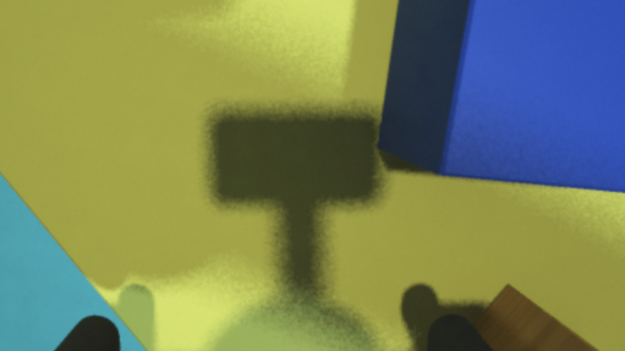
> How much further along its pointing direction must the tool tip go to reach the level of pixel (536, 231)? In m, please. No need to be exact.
0.04
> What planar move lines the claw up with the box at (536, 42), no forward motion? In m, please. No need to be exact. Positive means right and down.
+0.05, -0.08
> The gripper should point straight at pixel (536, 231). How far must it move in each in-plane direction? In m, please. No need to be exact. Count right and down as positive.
+0.10, -0.02
